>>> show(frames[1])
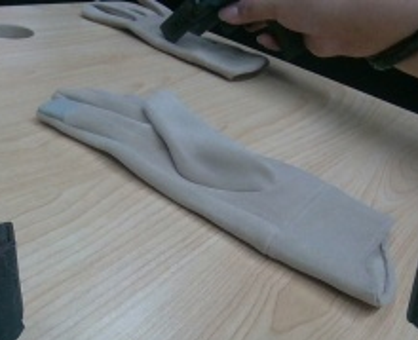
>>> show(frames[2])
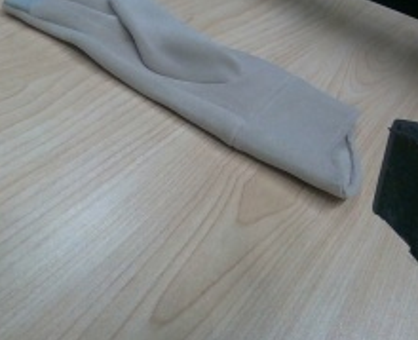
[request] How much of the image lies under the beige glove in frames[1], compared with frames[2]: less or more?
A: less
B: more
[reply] A
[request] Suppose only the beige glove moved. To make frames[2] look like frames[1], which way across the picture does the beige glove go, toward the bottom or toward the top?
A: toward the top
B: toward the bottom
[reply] B
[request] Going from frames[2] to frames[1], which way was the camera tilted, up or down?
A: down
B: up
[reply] B
